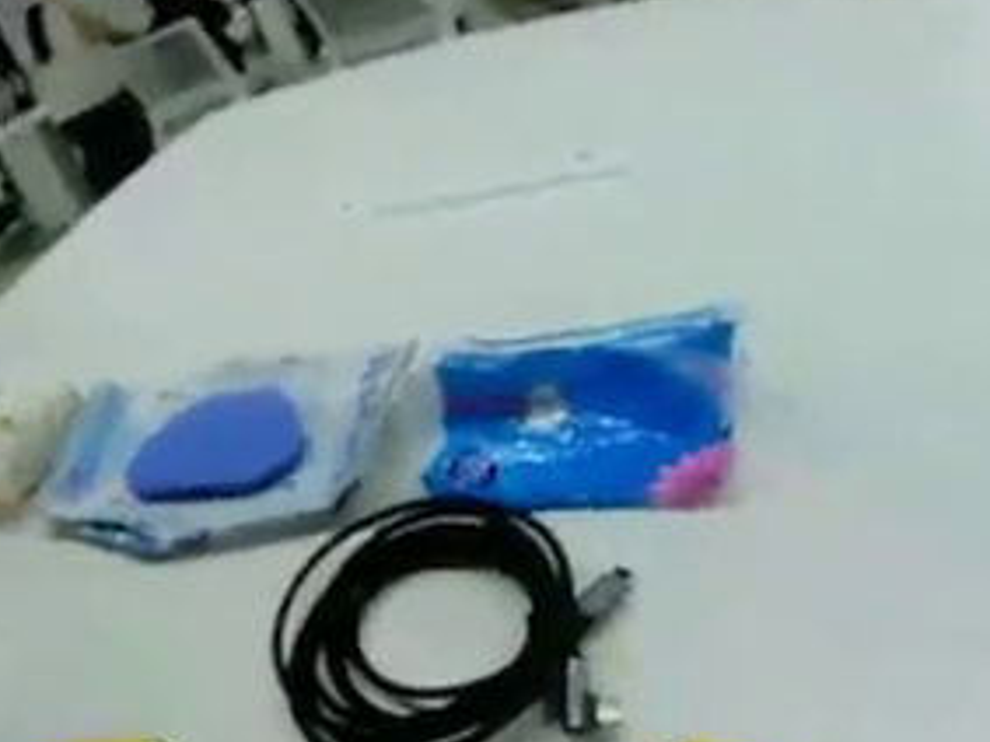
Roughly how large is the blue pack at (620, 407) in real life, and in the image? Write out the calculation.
Physical size: about 12.2 cm
Opposite edges: (440, 411), (734, 405)
Size in pixels = sqrt((734 - 440)^2 + (411 - 405)^2) = 294 px
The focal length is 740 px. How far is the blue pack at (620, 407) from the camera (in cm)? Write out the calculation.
Depth = focal length * physical size / size in pixels = 740 * 12.2 / 294 = 30.7 cm
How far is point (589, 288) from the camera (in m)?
0.387
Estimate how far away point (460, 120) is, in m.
0.684
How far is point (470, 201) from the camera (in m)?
0.523
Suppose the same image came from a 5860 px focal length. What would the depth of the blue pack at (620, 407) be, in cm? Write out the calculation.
Depth = focal length * physical size / size in pixels = 5860 * 12.2 / 294 = 243.2 cm
